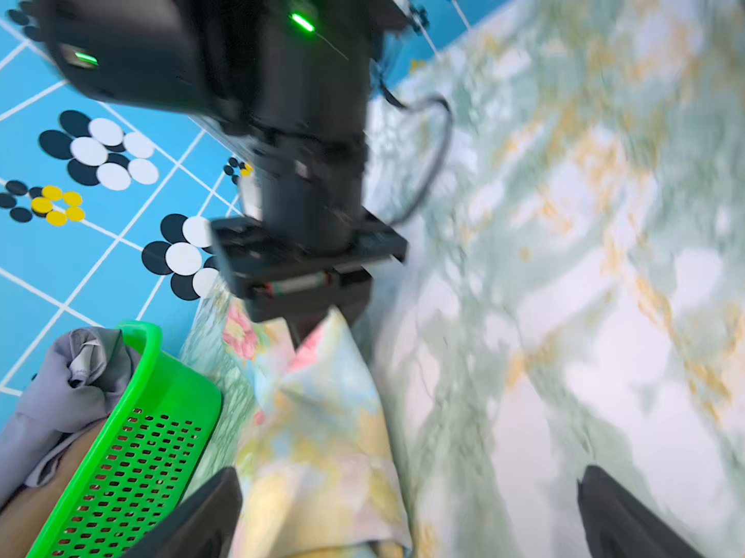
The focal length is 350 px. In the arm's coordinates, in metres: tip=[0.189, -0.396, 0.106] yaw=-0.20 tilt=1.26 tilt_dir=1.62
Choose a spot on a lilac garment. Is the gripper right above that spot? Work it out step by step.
Lilac garment: pixel (74, 392)
Where the gripper would land: (532, 528)
Error right in the picture ≈ -0.385 m
Error up in the picture ≈ 0.124 m
Picture right, in the arm's axes = (cos(yaw), sin(yaw)) = (cos(-0.20), sin(-0.20)) = (0.980, -0.199)
Picture up, in the arm's axes = (-sin(yaw), cos(yaw)) = (0.199, 0.980)
Move = error right × picture right + error up × picture up = -0.385 × (0.980, -0.199) + 0.124 × (0.199, 0.980) = (-0.353, 0.198) m
Target = tip + move = (0.189, -0.396) + (-0.353, 0.198) = (-0.164, -0.198) m
Length of the move = √((-0.353)² + 0.198²) = 0.405 m
Lined up (within 0.02 m)? 0.405 ≥ 0.02, so no
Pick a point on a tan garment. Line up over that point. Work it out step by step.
Tan garment: pixel (13, 538)
Where the gripper would land: (532, 528)
Error right in the picture ≈ -0.442 m
Error up in the picture ≈ 0.020 m (as if seen from straight overhead; perspective puts the point's pixel below the landing spot)
Picture right, in the arm's axes = (cos(yaw), sin(yaw)) = (cos(-0.20), sin(-0.20)) = (0.980, -0.199)
Picture up, in the arm's axes = (-sin(yaw), cos(yaw)) = (0.199, 0.980)
Move = error right × picture right + error up × picture up = -0.442 × (0.980, -0.199) + 0.020 × (0.199, 0.980) = (-0.429, 0.108) m
Target = tip + move = (0.189, -0.396) + (-0.429, 0.108) = (-0.240, -0.288) m
Length of the move = √((-0.429)² + 0.108²) = 0.442 m
Lined up before moving (within 0.02 m)? 0.442 ≥ 0.02, so no
